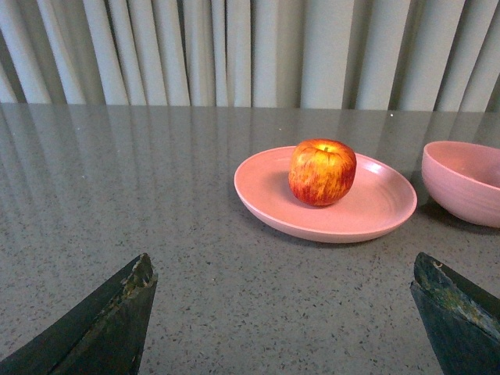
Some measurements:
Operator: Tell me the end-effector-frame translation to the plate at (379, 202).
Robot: Right: 13.6cm, down: 11.4cm and forward: 21.6cm.
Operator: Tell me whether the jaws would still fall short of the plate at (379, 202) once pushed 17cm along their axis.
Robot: Yes.
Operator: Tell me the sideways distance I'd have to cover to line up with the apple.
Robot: Right: 6.2cm.
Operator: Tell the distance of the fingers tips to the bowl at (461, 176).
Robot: 25.7cm.
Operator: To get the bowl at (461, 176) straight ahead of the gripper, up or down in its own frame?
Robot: Down.
